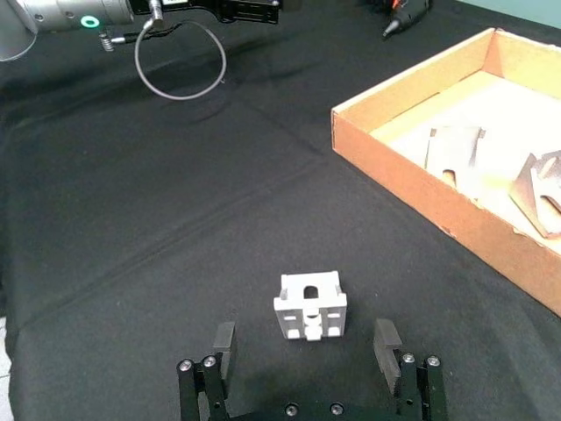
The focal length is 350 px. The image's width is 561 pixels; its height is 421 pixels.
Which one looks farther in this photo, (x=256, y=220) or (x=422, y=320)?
(x=256, y=220)

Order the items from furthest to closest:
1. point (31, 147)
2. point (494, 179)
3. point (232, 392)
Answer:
1. point (31, 147)
2. point (494, 179)
3. point (232, 392)

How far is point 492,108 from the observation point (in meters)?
0.312

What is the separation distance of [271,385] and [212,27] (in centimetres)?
49.5

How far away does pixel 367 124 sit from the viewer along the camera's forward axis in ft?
0.976

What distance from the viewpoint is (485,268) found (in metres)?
0.211

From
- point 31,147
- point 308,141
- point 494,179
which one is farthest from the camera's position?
point 31,147

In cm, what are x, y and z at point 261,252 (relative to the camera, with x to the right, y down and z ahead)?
(-1.2, 2.8, 23.8)

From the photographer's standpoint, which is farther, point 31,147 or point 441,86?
point 31,147

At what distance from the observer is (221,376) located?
5.11 inches

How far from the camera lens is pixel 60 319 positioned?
0.222m

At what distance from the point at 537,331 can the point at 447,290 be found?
1.87 inches

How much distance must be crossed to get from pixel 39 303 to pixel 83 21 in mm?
227

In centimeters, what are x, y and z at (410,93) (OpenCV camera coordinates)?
(11.8, -10.6, 30.9)

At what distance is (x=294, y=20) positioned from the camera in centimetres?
49.2

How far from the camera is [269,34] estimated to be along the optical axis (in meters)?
0.469

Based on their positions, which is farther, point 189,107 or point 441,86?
point 189,107

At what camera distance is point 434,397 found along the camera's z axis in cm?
11.9

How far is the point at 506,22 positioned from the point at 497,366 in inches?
16.79

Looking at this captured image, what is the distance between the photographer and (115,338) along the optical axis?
0.210m

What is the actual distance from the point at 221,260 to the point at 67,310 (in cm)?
10.6

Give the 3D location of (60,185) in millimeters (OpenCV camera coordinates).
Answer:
(-198, -23, 309)

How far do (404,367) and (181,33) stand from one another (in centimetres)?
51.9
